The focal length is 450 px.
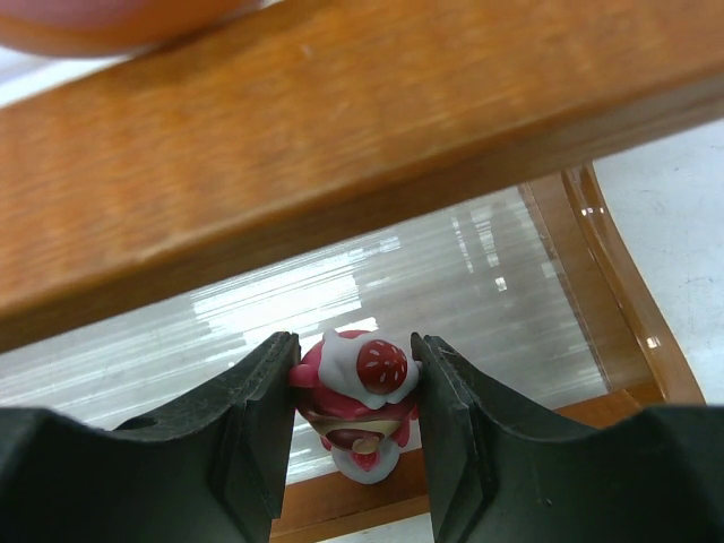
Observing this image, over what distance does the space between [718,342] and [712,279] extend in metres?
0.025

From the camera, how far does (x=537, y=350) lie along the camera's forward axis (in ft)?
0.571

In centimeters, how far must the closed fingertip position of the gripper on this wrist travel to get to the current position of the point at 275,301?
6.1

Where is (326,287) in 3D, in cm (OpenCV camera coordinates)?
(-1.5, 0.8, 19.8)

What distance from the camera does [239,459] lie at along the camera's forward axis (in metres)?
0.078

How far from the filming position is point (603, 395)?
0.508 feet

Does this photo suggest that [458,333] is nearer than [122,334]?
Yes

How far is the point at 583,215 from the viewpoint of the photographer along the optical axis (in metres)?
0.151

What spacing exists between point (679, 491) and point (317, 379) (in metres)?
0.093

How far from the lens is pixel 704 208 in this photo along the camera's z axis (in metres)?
0.182

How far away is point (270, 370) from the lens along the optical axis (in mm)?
106

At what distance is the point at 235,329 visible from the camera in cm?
19.9

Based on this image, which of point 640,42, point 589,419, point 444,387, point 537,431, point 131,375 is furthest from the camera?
point 131,375

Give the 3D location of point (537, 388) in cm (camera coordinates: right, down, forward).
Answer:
(6.8, 4.5, 17.0)

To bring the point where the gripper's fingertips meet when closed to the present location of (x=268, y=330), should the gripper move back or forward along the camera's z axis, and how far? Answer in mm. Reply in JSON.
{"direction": "forward", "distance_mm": 47}

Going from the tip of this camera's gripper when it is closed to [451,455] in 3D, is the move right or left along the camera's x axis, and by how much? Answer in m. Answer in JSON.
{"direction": "right", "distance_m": 0.022}

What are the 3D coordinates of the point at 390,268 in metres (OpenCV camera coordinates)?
(0.014, -0.001, 0.195)

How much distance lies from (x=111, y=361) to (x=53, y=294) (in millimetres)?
197

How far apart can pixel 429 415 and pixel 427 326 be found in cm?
6.5

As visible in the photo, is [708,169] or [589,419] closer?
[589,419]

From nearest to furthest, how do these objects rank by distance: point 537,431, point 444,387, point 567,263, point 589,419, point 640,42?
point 640,42
point 537,431
point 444,387
point 589,419
point 567,263

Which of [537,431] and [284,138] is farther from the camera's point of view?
[537,431]

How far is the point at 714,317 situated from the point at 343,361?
15.0 cm

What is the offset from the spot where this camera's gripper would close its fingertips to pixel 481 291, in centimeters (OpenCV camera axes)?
(5.3, -1.0, 3.6)

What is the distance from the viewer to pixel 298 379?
12.1cm

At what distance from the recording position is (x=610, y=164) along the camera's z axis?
19.6 cm
